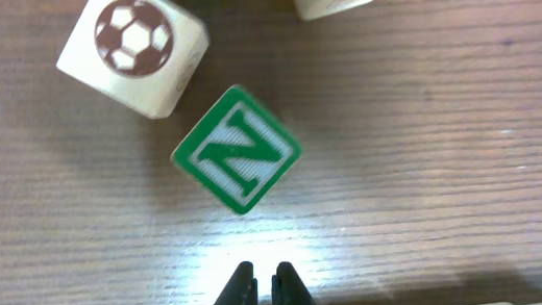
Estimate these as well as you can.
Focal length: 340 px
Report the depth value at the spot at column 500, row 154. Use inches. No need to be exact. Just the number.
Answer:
6
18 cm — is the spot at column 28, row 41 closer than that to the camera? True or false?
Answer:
True
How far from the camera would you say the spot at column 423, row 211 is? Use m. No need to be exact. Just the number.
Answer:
0.14
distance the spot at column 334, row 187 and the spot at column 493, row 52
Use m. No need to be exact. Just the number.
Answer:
0.08
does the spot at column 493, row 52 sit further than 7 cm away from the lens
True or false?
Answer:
True
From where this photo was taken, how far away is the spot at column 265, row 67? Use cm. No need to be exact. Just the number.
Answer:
13
